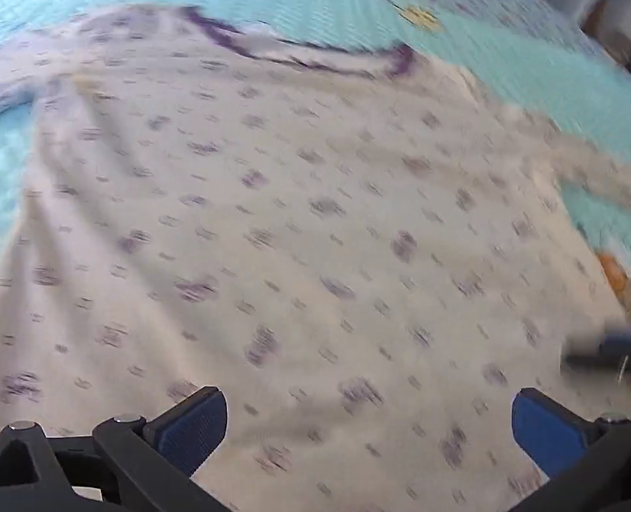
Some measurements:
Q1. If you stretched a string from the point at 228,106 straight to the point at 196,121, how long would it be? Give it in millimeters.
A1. Best guess: 30 mm.

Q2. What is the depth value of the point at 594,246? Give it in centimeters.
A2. About 34.3 cm.

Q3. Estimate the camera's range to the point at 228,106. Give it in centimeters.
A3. 33.3 cm.

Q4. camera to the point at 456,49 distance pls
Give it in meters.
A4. 0.588 m or so.

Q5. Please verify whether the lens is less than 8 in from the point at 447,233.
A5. No

